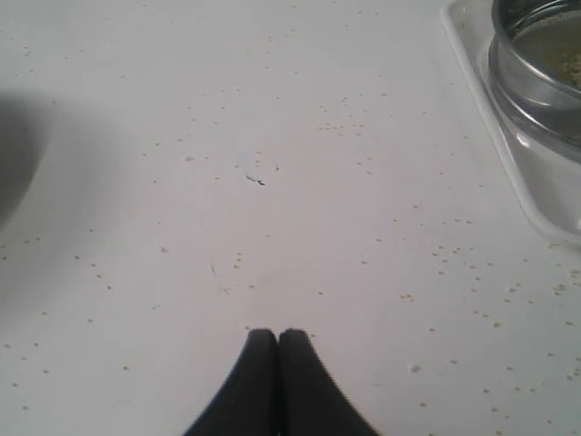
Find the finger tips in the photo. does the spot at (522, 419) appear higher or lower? Lower
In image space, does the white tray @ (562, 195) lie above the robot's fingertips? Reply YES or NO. YES
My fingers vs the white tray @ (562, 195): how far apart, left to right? Right by 165 mm
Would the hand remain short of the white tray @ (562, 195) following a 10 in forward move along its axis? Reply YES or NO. NO
